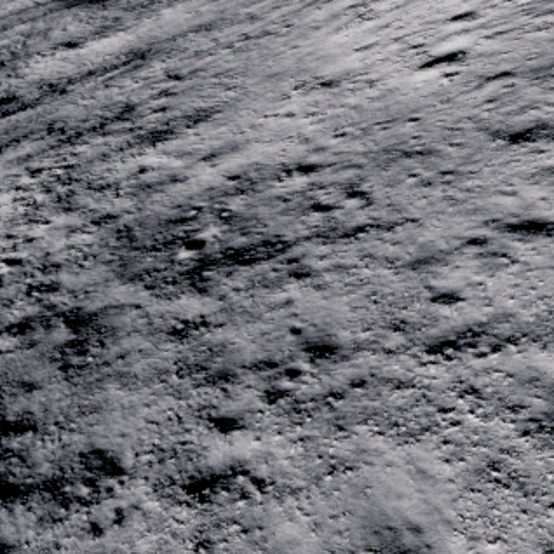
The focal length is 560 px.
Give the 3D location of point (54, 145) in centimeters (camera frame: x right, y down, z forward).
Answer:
(-1085, -655, 3006)

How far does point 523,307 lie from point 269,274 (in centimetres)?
563

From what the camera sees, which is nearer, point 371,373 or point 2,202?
point 371,373

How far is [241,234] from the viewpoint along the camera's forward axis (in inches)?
552

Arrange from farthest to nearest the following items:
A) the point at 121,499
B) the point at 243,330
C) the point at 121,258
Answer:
the point at 121,258, the point at 243,330, the point at 121,499

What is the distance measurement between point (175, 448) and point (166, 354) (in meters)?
2.57

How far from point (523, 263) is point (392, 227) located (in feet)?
10.3

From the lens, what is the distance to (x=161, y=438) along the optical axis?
31.8 feet

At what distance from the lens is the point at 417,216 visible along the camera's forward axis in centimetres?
1099

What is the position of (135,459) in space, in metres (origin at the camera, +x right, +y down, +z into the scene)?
(-2.28, 3.03, 9.60)

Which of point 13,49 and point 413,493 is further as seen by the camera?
point 13,49

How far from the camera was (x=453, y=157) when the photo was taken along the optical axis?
472 inches

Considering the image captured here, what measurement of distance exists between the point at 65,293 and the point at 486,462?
41.4 ft

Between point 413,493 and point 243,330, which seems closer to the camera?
point 413,493

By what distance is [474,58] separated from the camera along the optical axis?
15.2 m

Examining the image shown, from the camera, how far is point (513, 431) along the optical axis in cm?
658

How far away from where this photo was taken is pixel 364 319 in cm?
949

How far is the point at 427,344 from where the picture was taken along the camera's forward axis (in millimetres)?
8355

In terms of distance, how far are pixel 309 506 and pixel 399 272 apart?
14.7 feet

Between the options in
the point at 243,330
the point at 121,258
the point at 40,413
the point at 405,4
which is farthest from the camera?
the point at 405,4

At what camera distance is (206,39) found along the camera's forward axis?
3652cm

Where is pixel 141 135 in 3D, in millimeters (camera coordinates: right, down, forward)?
(-5558, -6034, 25069)

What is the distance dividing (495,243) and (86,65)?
49879 mm
